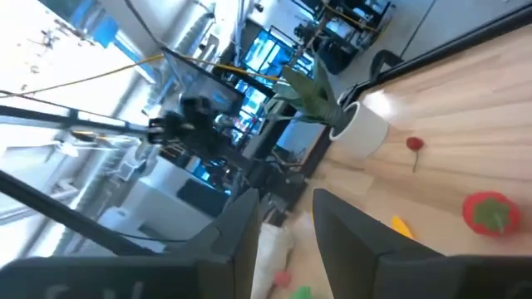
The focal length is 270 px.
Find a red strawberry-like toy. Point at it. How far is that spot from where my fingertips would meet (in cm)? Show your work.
Where the fingertips would meet: pixel (289, 197), depth ~ 10.9 cm
Red strawberry-like toy: pixel (490, 212), depth ~ 22.4 cm
Ahead = object depth - fingertip depth = 22.4 - 10.9 = 11.5 cm
Right of the fingertips ~ 18.1 cm
Down from the fingertips ~ 3.2 cm
Total distance = sqrt(ahead**2 + right**2 + down**2) = sqrt(11.5**2 + 18.1**2 + 3.2**2) = 21.7 cm
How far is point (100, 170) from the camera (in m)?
4.343
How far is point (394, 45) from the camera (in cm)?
335.2
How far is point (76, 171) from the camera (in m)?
4.203
